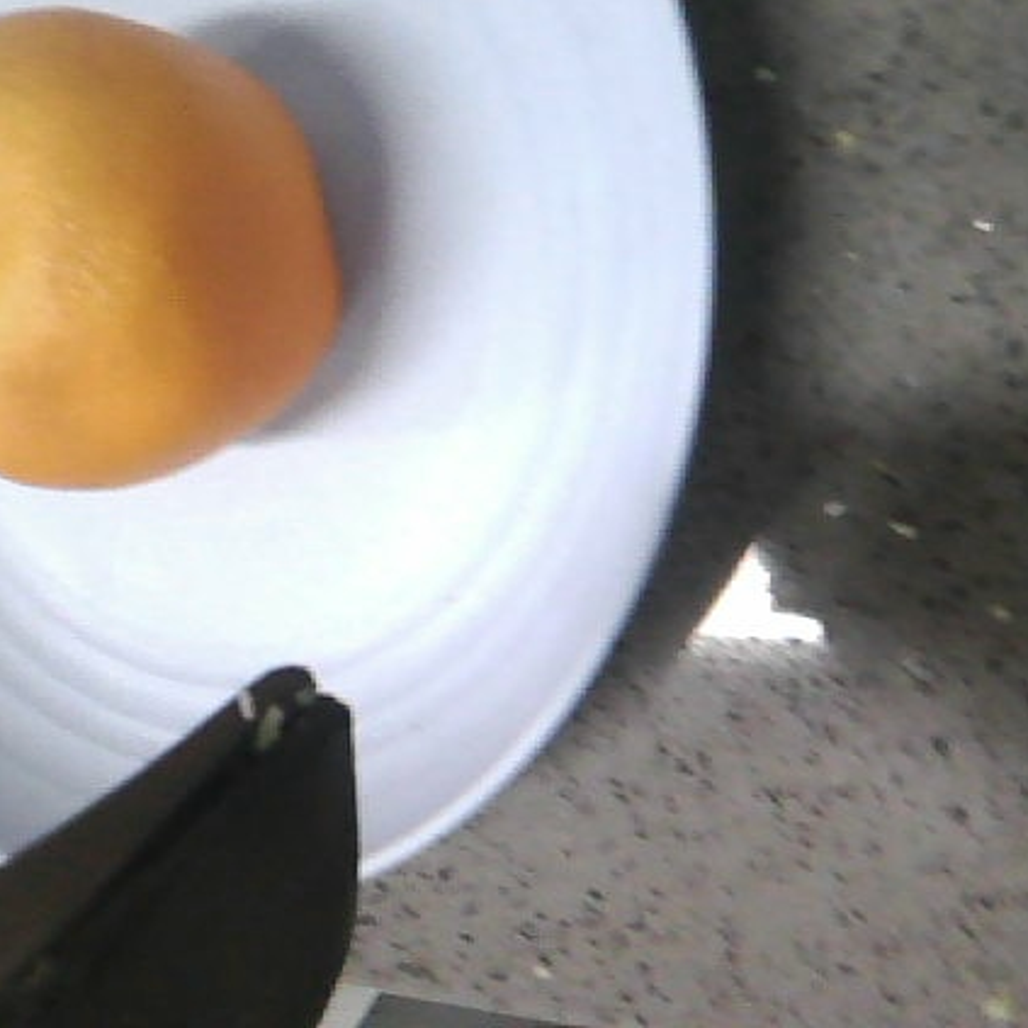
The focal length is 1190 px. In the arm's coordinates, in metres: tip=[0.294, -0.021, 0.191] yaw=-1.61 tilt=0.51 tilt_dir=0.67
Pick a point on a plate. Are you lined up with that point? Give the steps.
Plate: at (436, 535)
Going straight down, the gripper lands at: (886, 619)
Offset right in the picture ≈ -0.083 m
Offset up in the picture ≈ 0.013 m
Picture right, in the arm's axes = (cos(yaw), sin(yaw)) = (cos(-1.61), sin(-1.61)) = (-0.039, -0.999)
Picture up, in the arm's axes = (-sin(yaw), cos(yaw)) = (0.999, -0.039)
Move = offset right * picture right + offset up * picture up = -0.083 * (-0.039, -0.999) + 0.013 * (0.999, -0.039) = (0.016, 0.082) m
Goal = tip + move = (0.294, -0.021) + (0.016, 0.082) = (0.310, 0.061) m
Distance to move = sqrt(0.016^2 + 0.082^2) = 0.084 m
Lined up (within 0.02 m)? 0.084 >= 0.02, so no
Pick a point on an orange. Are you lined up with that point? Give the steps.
Orange: at (127, 292)
Going straight down, the gripper lands at: (886, 619)
Offset right in the picture ≈ -0.102 m
Offset up in the picture ≈ 0.053 m
Picture right, in the arm's axes = (cos(yaw), sin(yaw)) = (cos(-1.61), sin(-1.61)) = (-0.039, -0.999)
Picture up, in the arm's axes = (-sin(yaw), cos(yaw)) = (0.999, -0.039)
Move = offset right * picture right + offset up * picture up = -0.102 * (-0.039, -0.999) + 0.053 * (0.999, -0.039) = (0.057, 0.100) m
Goal = tip + move = (0.294, -0.021) + (0.057, 0.100) = (0.351, 0.079) m
Distance to move = sqrt(0.057^2 + 0.100^2) = 0.115 m
Lined up (within 0.02 m)? 0.115 >= 0.02, so no
